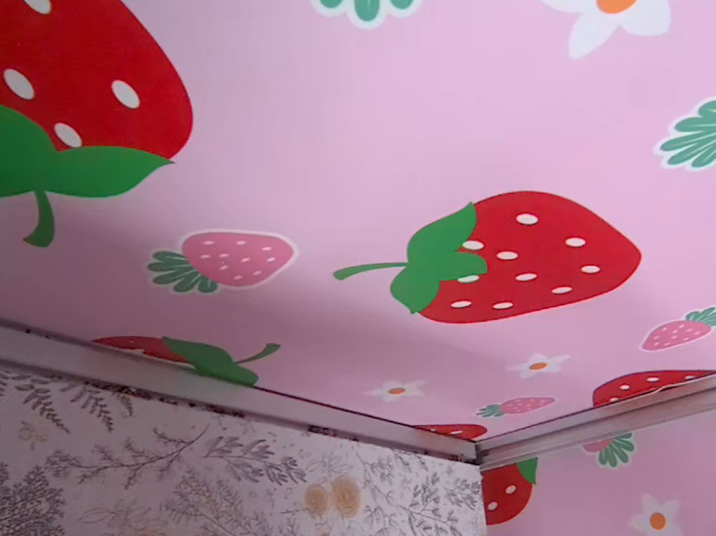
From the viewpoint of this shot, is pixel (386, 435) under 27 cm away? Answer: no
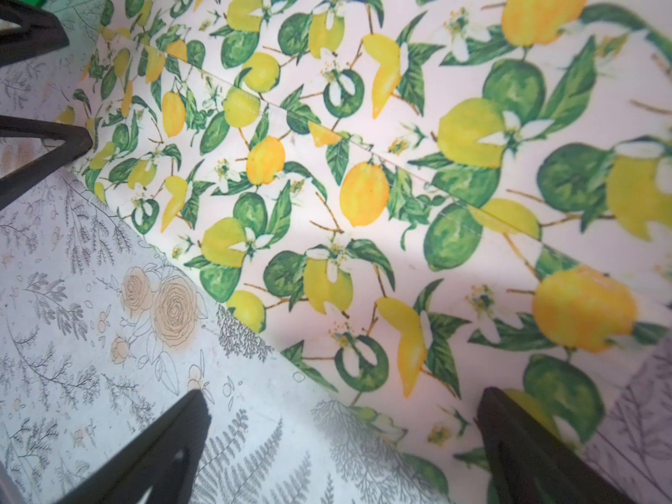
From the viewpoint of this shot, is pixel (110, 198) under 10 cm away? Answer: no
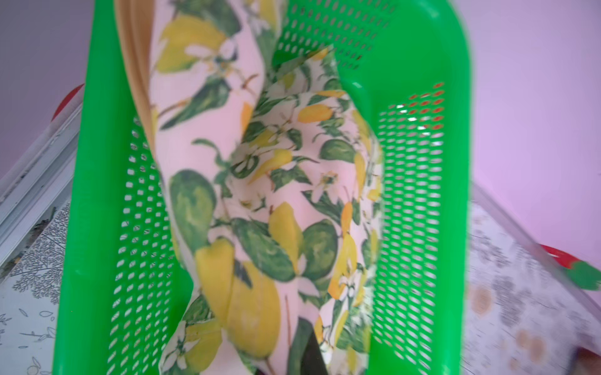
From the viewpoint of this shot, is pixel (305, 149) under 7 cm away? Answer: no
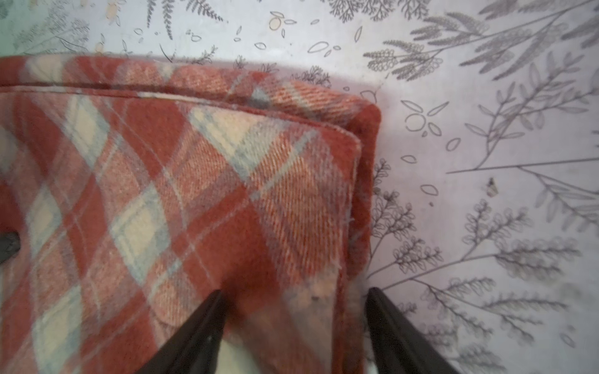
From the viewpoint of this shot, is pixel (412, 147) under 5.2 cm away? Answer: no
